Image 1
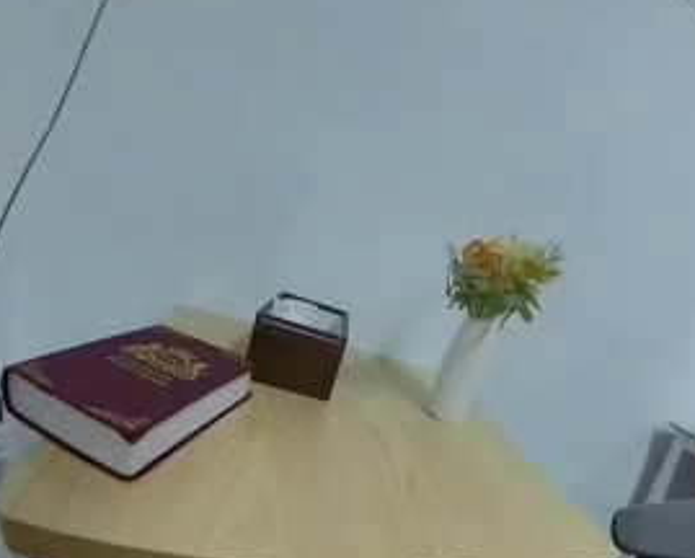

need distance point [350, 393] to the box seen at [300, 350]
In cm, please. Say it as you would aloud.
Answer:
twelve centimetres
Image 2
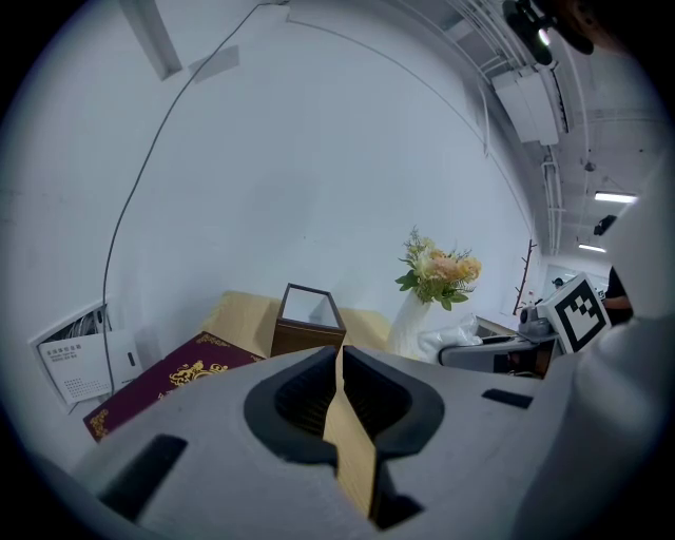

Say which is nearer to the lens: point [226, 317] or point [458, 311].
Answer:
point [226, 317]
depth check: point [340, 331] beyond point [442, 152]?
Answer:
no
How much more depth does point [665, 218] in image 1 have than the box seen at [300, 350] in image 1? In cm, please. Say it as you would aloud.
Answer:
thirty-eight centimetres
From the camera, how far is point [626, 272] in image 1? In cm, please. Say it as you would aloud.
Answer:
ninety-one centimetres
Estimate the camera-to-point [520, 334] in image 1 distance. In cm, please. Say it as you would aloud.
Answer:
eighty-eight centimetres
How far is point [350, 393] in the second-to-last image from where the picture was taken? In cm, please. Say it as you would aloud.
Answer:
fifty-nine centimetres
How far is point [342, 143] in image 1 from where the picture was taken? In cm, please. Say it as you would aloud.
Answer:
seventy-nine centimetres
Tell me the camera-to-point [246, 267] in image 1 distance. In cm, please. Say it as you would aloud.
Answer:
eighty centimetres
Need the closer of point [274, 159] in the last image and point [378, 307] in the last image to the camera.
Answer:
point [274, 159] in the last image
